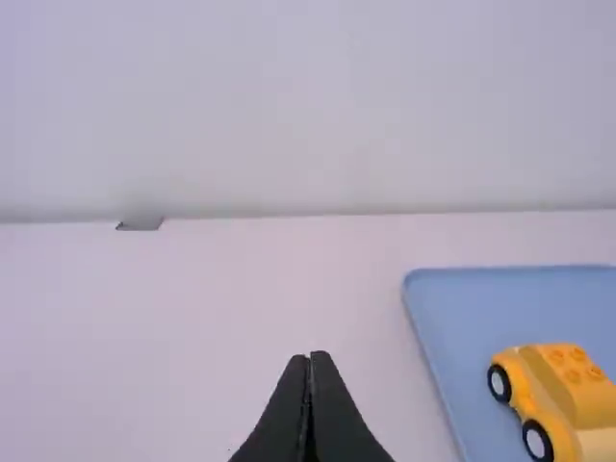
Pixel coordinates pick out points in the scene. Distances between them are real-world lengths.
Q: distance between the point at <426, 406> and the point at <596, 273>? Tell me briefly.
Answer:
Somewhere around 29.5 centimeters.
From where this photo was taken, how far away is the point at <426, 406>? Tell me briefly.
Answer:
30.1 centimeters from the camera.
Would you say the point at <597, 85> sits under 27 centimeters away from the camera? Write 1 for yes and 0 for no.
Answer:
0
